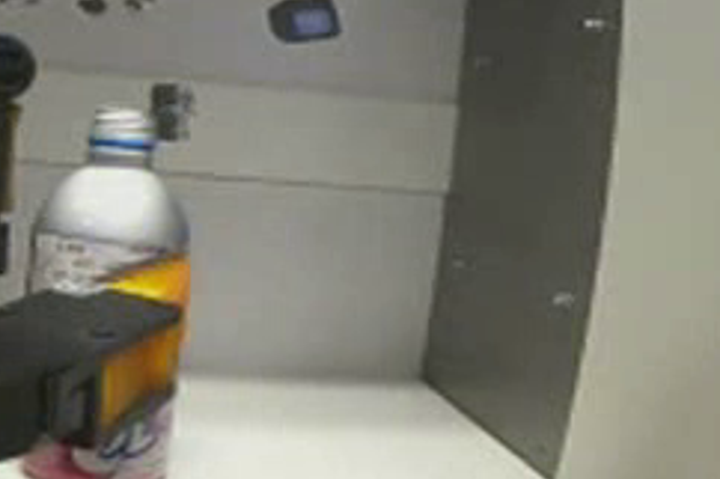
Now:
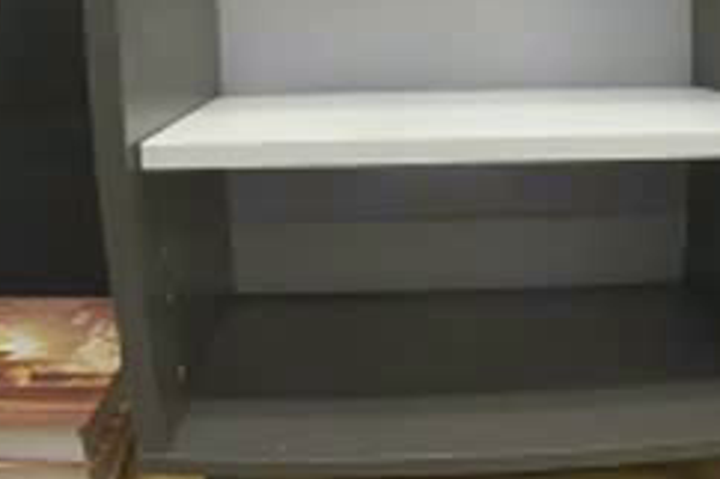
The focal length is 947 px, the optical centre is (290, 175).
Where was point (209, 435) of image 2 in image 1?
out of view
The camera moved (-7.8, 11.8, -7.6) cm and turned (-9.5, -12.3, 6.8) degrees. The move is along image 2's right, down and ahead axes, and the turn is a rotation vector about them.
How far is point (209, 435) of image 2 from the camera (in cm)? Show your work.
Match in image 1: out of view, so can't triangulate
Depth by eye: about 51.5 cm
